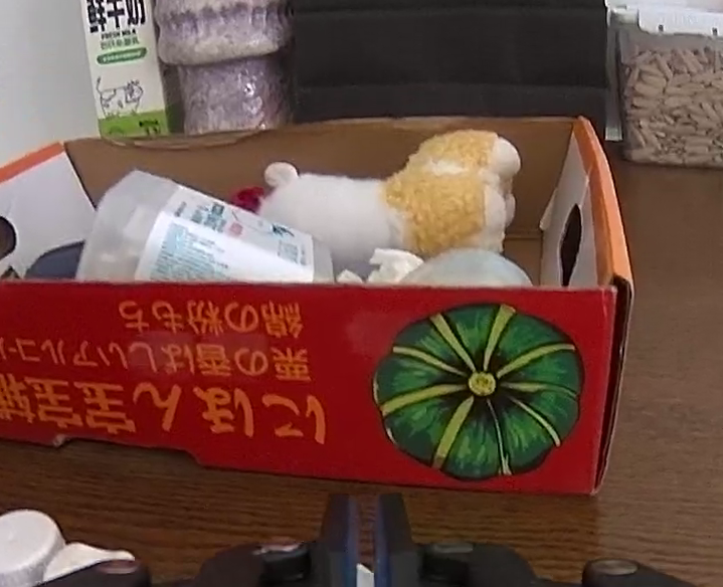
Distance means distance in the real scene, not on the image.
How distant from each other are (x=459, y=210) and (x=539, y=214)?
0.110 metres

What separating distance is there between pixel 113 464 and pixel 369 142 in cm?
24.4

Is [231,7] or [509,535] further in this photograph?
[231,7]

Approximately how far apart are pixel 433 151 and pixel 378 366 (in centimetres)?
18.5

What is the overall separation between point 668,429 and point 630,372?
0.042 metres

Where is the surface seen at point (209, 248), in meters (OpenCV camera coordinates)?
(-0.050, -0.015, 0.245)

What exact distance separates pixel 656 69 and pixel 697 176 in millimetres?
90

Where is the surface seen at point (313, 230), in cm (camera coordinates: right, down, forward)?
(-2.2, -2.9, 34.3)

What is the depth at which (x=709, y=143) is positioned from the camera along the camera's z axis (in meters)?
0.554

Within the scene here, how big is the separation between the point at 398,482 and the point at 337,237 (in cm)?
13.7

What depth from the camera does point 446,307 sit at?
20.0 centimetres

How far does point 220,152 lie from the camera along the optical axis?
449mm

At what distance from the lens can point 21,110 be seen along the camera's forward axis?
855 millimetres

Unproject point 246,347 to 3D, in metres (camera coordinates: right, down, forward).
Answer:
(-0.034, 0.016, 0.221)

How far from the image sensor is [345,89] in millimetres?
617

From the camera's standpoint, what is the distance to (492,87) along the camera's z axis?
583 millimetres

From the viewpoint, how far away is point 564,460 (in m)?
0.216

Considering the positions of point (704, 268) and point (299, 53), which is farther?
point (299, 53)

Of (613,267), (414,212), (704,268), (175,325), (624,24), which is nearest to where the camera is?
(613,267)

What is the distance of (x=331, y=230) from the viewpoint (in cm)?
33.9

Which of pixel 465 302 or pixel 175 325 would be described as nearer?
pixel 465 302

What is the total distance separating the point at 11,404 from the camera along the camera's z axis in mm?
259

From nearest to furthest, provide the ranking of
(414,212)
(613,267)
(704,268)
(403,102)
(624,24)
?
(613,267) → (414,212) → (704,268) → (624,24) → (403,102)
